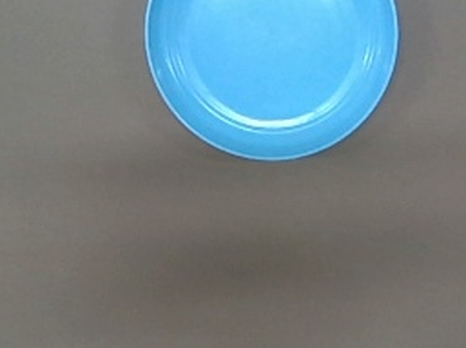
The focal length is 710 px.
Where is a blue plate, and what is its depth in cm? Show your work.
Pixel: (272, 28)
Edge pixels: (145, 32), (398, 32)
Size in the image = 398 − 145 = 253 px
True size ≈ 19.7 cm
Distance = focal length × true size / size in the image = 710 × 19.7 / 253 = 55.3 cm
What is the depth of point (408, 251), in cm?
62.1
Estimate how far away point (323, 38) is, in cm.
56.9
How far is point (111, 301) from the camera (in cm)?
62.7
